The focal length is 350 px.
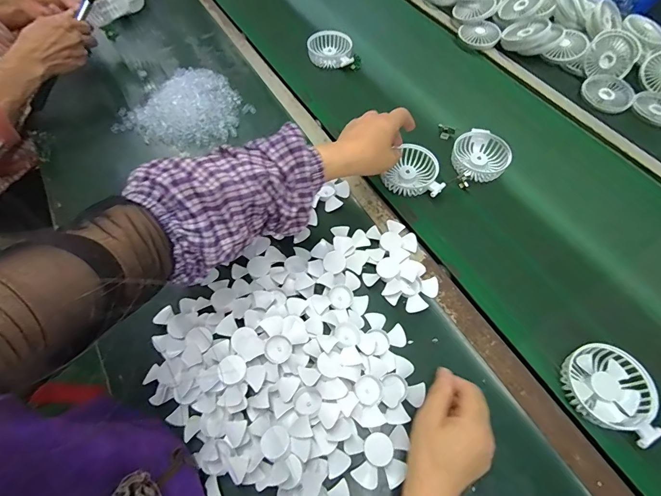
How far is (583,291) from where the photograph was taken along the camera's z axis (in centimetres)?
50.0

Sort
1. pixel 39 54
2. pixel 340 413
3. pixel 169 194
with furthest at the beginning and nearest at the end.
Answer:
pixel 39 54 → pixel 340 413 → pixel 169 194

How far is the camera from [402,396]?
16.18 inches

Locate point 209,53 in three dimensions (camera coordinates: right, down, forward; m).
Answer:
(-0.266, -0.427, 0.774)

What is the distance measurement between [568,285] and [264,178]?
0.458 meters

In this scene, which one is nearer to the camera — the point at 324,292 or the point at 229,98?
the point at 324,292

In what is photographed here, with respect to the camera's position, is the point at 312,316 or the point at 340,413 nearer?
the point at 340,413

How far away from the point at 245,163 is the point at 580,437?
47.1 cm

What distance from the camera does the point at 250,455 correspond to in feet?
1.225

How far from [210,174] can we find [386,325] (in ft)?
0.927

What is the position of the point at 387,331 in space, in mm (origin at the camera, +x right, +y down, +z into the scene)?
(73, 107, 453)

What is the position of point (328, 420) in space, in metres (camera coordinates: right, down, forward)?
(-0.003, 0.189, 0.387)

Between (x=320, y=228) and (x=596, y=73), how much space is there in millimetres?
667

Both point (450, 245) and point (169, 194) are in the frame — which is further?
point (450, 245)

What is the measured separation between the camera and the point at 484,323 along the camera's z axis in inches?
18.30

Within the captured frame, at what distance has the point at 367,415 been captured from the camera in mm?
393

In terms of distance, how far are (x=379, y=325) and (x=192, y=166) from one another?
29.1 cm

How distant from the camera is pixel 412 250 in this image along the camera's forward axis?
507 mm

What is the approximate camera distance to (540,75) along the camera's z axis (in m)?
0.744

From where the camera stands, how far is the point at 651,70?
71.2 cm

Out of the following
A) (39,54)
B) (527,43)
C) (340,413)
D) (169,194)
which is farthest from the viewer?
(527,43)

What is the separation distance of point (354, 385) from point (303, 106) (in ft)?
1.731

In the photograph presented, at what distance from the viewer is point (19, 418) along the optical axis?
0.609 ft
